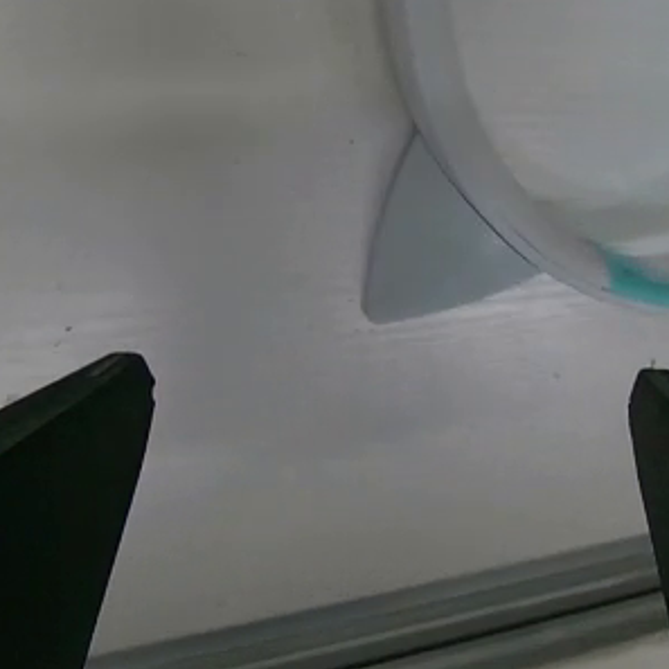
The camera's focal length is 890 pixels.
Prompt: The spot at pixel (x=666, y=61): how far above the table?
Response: It's 0.0 centimetres up.

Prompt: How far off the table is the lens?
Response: It's 21.6 centimetres up.

